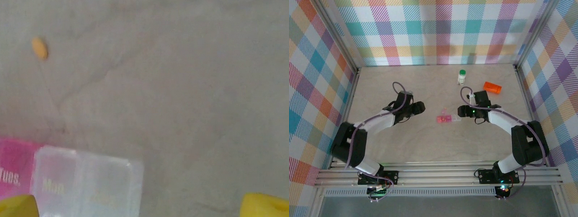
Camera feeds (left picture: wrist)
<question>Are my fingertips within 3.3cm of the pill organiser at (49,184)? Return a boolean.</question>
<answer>false</answer>
